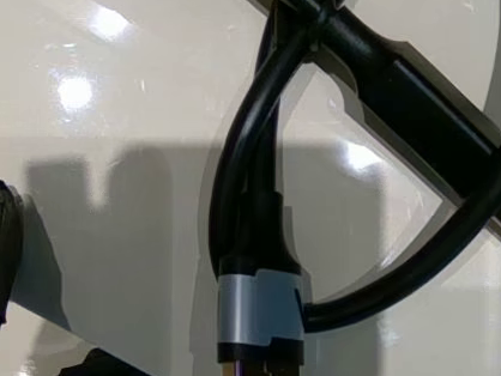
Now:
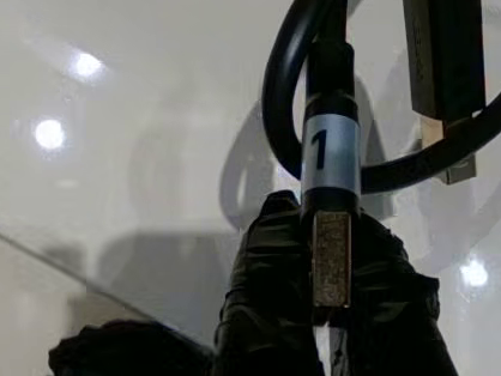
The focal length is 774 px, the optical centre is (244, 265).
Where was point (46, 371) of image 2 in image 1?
out of view
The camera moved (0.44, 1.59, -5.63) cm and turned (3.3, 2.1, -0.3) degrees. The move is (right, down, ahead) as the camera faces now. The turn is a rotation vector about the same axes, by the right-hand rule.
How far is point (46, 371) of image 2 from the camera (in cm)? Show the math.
In image 1: out of view, so can't triangulate
Estimated depth ≈ 30.0 cm
